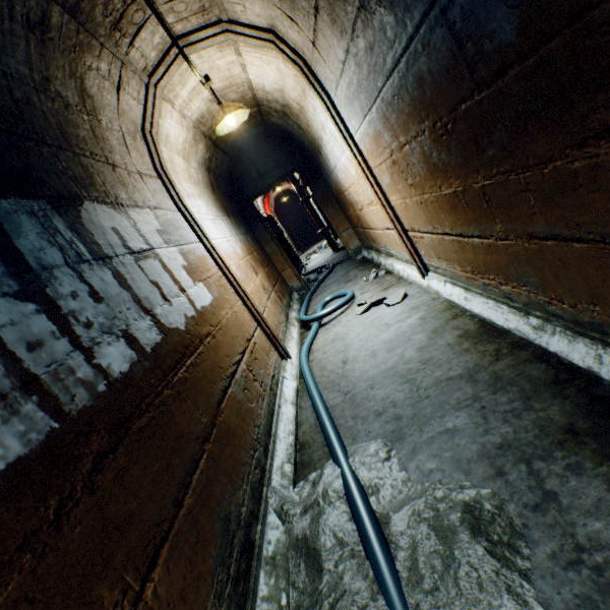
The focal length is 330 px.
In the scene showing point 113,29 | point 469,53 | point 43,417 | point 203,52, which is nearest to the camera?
point 43,417

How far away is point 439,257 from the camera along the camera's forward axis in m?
2.65

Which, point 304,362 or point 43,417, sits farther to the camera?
point 304,362

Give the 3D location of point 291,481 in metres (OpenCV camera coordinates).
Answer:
(-0.08, 1.00, 1.87)

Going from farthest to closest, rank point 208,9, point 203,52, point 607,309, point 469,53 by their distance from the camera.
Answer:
point 203,52, point 208,9, point 607,309, point 469,53

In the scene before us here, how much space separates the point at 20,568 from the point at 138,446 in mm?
459

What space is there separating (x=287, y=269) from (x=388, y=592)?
593cm

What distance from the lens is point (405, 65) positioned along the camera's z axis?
4.91 feet

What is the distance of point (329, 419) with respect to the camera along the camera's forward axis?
212 centimetres

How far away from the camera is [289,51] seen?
106 inches

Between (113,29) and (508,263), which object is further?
(113,29)

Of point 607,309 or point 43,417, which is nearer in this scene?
point 43,417

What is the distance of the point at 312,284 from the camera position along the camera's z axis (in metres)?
7.20

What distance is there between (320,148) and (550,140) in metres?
4.02

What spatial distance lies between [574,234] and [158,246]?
222 cm

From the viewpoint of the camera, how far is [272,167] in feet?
20.5

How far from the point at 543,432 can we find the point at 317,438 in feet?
4.11

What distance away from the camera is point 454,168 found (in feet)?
5.35

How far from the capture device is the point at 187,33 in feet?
8.71

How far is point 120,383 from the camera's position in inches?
49.0

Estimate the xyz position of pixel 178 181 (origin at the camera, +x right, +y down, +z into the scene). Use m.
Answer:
(-1.37, -1.33, 3.45)

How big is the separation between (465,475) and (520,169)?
48.2 inches

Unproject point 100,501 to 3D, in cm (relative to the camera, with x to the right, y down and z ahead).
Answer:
(-59, 57, 94)
